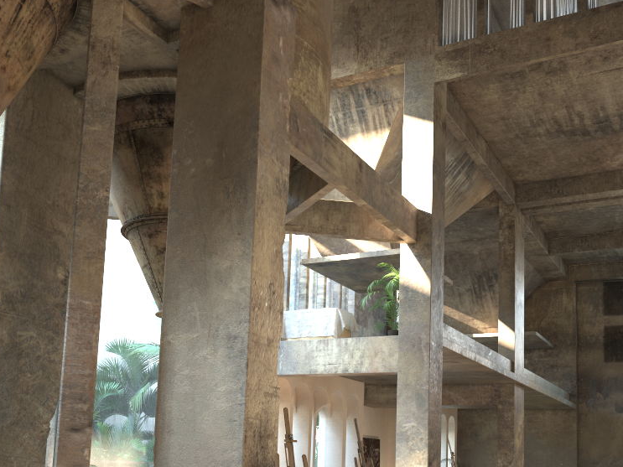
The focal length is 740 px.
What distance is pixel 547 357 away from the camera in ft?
92.3

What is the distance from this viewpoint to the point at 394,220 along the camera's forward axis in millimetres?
13029

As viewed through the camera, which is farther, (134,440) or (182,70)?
(134,440)

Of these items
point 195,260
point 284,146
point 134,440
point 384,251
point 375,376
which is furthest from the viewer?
point 134,440

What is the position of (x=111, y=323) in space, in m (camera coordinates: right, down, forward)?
(-15.16, 6.73, 55.28)

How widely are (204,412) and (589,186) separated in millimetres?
15871

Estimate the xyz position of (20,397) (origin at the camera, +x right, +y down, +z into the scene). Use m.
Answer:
(-3.65, 2.03, 8.92)

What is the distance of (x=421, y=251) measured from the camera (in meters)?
13.9

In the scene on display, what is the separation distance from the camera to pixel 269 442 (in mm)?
7039

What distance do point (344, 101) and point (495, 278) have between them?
1192 cm

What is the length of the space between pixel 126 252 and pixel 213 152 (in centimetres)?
4972

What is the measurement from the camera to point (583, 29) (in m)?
13.7

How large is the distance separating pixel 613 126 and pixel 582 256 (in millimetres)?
11000

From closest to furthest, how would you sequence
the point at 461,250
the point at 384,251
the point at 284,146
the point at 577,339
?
the point at 284,146
the point at 384,251
the point at 461,250
the point at 577,339

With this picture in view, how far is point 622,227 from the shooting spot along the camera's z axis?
24.3m

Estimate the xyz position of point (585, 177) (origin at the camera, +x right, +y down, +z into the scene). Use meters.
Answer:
(7.23, -1.42, 20.27)

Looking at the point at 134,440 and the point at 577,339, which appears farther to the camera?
the point at 134,440

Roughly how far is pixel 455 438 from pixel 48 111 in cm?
2217

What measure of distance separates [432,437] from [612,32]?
754 centimetres

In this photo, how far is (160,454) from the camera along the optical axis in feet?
23.2

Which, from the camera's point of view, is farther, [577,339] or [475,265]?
[577,339]

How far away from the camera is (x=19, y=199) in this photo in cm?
919

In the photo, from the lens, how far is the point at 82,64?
9748 millimetres
